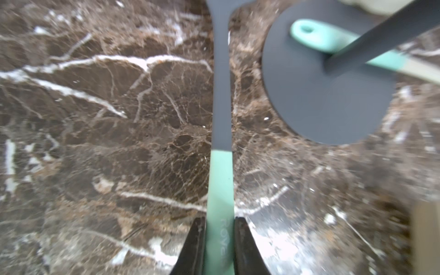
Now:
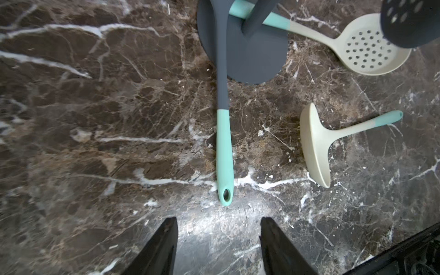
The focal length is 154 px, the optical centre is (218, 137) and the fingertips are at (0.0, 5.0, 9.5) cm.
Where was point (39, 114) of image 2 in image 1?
[68, 154]
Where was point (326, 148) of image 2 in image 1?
out of view
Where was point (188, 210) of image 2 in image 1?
out of view
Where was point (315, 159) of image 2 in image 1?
out of view
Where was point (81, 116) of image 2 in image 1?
[106, 162]
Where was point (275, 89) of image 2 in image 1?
[362, 156]
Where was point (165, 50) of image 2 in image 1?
[215, 90]
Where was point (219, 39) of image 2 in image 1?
[290, 81]
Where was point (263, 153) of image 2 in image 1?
[329, 250]
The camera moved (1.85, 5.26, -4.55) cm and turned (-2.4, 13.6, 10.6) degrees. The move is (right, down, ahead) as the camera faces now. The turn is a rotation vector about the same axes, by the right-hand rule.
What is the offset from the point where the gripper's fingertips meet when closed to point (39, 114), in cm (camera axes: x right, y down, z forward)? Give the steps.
In image 1: (68, 154)
Lens distortion: small
Corrected for the turn = (68, 154) rotated by (2.4, -13.6, -10.6) degrees = (-16, 192)
Parallax in y = 192 - 114 = 78 px
Pixels from centre = 192 - 137 = 55 px
Depth = (focal length * move down - pixels from centre * move ahead) / parallax = (154 * 5.26 - 55 * (-4.55)) / 78 = (810.04 - (-250.25)) / 78 = 1060.29 / 78 = 13.6 cm
Right of the camera ≈ -15.9 cm
Down from the camera ≈ -1.8 cm
From the fingertips = (right, down, depth) - fingertips = (-15.9, -1.8, 13.6) - (0.0, 5.0, 9.5) = (-15.9, -6.8, 4.1) cm
Between the fingers? no
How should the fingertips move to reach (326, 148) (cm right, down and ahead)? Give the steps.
In image 1: out of view, so can't triangulate
Depth by eye ≈ 23.6 cm
Right of the camera = (x - centre x) * depth / focal length = (326 - 218) * 23.6 / 154 = 16.6 cm
Down from the camera = (y - centre y) * depth / focal length = (148 - 137) * 23.6 / 154 = 1.7 cm
From the fingertips = (right, down, depth) - fingertips = (16.6, 1.7, 23.6) - (0.0, 5.0, 9.5) = (16.6, -3.3, 14.1) cm
Between the fingers? no
